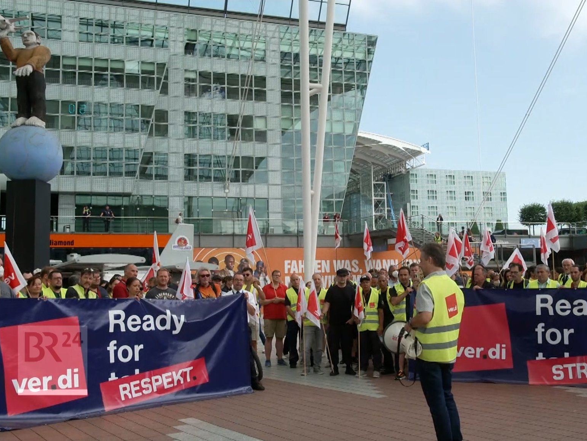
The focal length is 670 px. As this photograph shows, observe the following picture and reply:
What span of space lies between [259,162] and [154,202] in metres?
7.23

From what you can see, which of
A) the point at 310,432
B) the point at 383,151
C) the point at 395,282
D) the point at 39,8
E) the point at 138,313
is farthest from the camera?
the point at 383,151

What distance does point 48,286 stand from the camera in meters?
11.3

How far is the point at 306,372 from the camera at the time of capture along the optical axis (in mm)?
12911

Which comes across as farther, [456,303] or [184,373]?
[184,373]

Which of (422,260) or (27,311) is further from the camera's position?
(27,311)

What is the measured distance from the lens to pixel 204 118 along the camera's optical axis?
43.9 meters

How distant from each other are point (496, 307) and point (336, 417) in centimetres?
365

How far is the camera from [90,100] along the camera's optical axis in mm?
42192

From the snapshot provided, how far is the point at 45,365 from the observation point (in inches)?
330

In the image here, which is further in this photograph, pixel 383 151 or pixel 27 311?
pixel 383 151

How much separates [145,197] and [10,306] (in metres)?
35.0

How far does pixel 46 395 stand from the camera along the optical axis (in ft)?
27.3

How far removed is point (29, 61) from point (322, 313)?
386 inches

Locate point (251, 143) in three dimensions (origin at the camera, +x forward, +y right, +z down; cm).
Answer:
(4427, -276, -505)

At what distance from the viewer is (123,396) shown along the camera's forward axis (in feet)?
29.6

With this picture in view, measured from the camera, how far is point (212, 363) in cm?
1009

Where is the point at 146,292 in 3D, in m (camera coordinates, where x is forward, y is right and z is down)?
(11.04, -2.37, 1.17)

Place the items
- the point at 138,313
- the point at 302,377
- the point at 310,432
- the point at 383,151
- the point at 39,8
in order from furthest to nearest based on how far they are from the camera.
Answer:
the point at 383,151
the point at 39,8
the point at 302,377
the point at 138,313
the point at 310,432

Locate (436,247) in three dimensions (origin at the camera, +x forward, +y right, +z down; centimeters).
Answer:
(613, 131, 25)

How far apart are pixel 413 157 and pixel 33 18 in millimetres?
32314

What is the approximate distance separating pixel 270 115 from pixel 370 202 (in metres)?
19.3

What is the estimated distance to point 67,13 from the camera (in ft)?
139
